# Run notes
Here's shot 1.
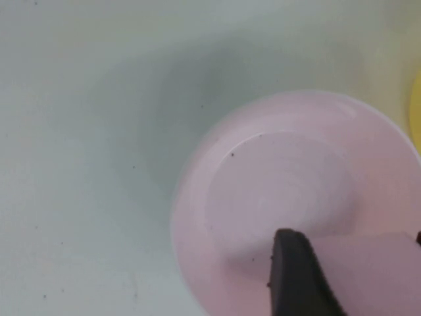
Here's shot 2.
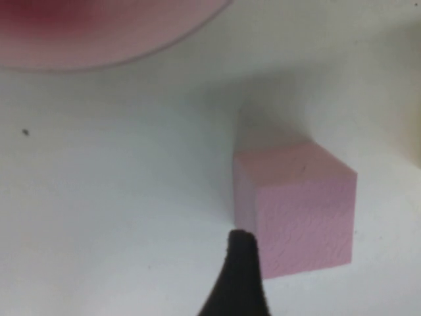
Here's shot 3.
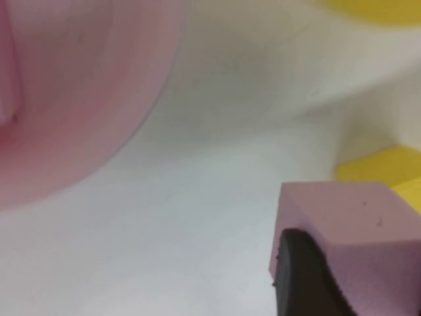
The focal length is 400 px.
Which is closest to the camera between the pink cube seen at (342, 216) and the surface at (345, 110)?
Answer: the pink cube seen at (342, 216)
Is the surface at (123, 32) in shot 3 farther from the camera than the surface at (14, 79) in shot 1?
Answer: no
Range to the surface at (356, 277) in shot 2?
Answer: 7.8 inches
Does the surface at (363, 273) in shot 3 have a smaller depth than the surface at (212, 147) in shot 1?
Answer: yes
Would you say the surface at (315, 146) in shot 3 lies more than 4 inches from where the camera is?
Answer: yes
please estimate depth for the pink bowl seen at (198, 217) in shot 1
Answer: 8.5 inches
